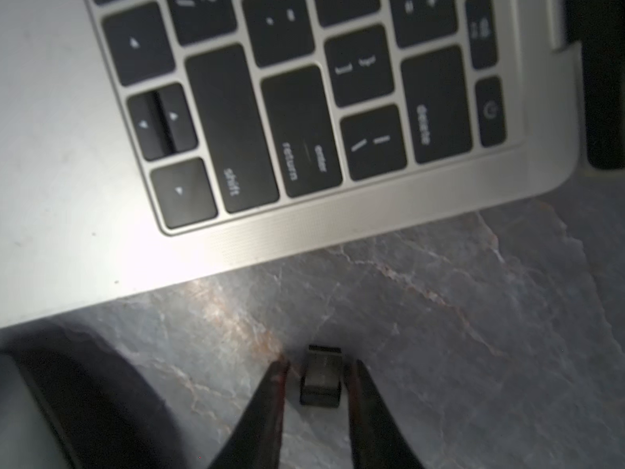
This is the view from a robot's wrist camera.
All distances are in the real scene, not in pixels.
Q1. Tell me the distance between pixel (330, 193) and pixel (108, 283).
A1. 3.0 inches

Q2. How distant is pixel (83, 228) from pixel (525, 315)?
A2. 5.7 inches

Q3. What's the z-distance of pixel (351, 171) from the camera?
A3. 3.0 inches

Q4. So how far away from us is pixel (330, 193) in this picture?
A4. 3.1 inches

